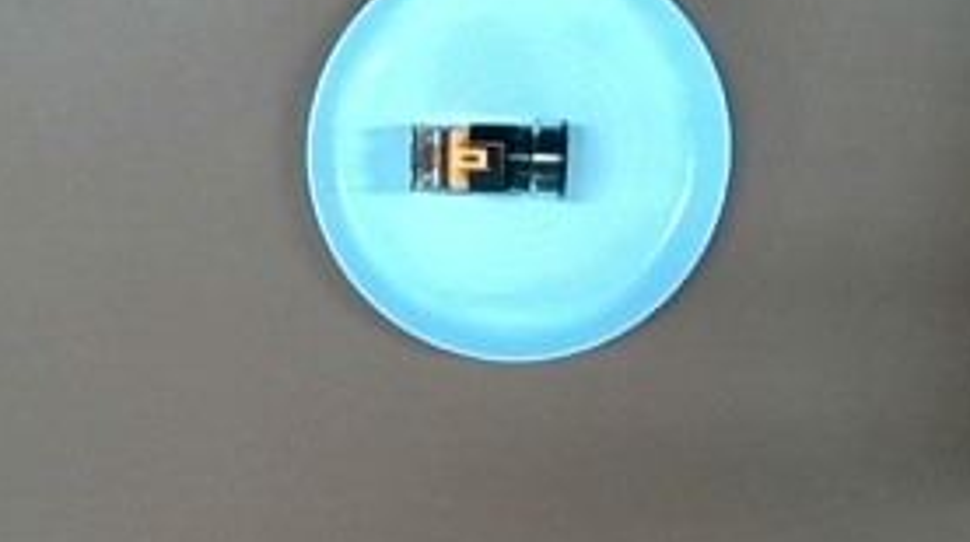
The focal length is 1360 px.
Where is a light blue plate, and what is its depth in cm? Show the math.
Location: (502, 33)
Opposite edges: (309, 152), (730, 152)
Span in pixels = 730 − 309 = 421 px
Real span ≈ 18.6 cm
Depth = focal length × real span ÷ span in pixels = 1360 × 18.6 ÷ 421 = 60.1 cm
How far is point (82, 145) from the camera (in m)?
0.622
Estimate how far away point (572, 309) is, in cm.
62.0
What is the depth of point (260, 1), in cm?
61.0
